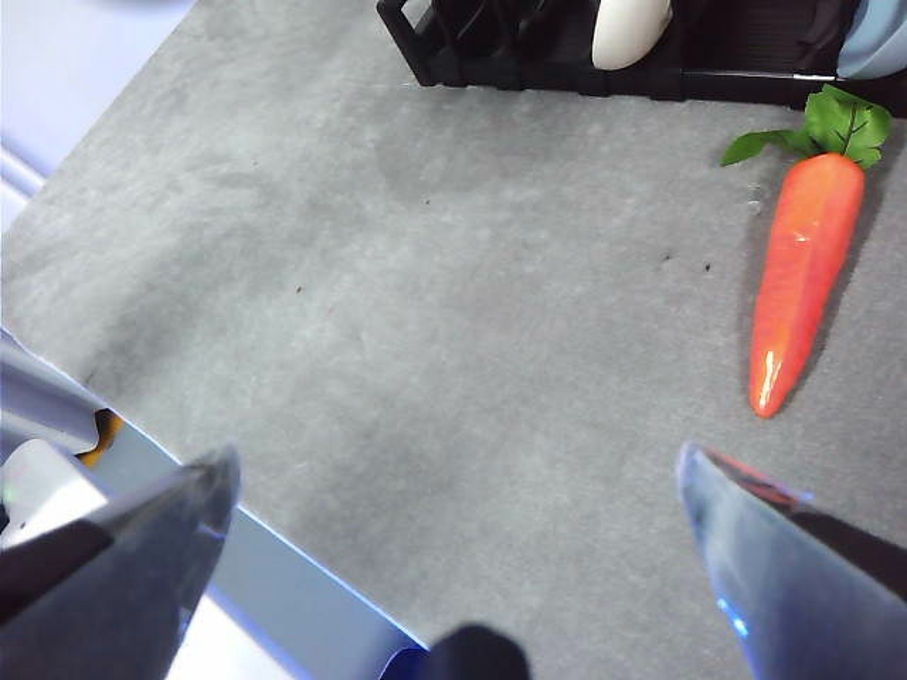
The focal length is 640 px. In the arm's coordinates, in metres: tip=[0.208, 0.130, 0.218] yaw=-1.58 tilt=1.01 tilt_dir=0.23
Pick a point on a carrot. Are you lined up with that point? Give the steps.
Carrot: at (807, 276)
Spot straight below the gripper: (622, 634)
Gap right in the picture ~ 0.115 m
Gap up in the picture ~ 0.148 m
Picture right, in the arm's axes = (cos(yaw), sin(yaw)) = (cos(-1.58), sin(-1.58)) = (-0.009, -1.000)
Picture up, in the arm's axes = (-sin(yaw), cos(yaw)) = (1.000, -0.009)
Move = gap right * picture right + gap up * picture up = 0.115 * (-0.009, -1.000) + 0.148 * (1.000, -0.009) = (0.147, -0.116) m
Target = tip + move = (0.208, 0.130) + (0.147, -0.116) = (0.355, 0.014) m
Distance to move = sqrt(0.147**2 + (-0.116)**2) = 0.187 m
Lined up (within 0.02 m)? 0.187 >= 0.02, so no
